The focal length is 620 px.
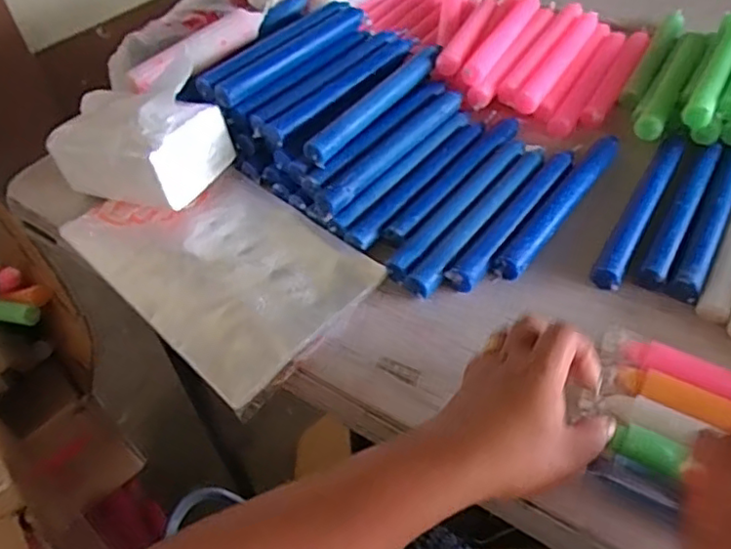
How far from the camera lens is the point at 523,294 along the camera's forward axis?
1.572 ft

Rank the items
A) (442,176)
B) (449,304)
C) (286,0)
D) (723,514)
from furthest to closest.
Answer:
(286,0) → (442,176) → (449,304) → (723,514)

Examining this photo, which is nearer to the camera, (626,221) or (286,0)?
(626,221)

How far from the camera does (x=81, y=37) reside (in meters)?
1.944

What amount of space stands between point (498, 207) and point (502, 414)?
23.9cm

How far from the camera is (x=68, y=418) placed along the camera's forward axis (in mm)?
729

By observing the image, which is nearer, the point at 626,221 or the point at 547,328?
the point at 547,328

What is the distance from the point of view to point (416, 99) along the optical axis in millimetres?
604

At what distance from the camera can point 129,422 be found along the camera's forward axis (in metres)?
1.270

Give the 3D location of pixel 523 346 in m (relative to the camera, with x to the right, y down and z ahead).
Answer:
(0.092, 0.042, 0.361)

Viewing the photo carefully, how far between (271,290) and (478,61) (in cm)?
31.7

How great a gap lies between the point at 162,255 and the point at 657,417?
0.393 metres

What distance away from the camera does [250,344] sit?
468mm

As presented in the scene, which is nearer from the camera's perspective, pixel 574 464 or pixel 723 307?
pixel 574 464

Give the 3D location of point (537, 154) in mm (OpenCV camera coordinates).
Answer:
(159, -110, 571)

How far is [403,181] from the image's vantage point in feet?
1.807

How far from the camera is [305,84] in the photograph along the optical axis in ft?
1.985

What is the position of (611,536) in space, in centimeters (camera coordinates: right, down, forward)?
(14.2, 15.2, 35.6)

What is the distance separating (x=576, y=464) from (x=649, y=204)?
0.906ft

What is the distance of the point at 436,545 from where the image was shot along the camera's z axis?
0.579m

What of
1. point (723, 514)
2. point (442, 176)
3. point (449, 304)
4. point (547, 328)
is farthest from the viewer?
point (442, 176)

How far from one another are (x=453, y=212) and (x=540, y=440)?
24.5cm

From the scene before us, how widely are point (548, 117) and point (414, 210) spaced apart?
191 mm
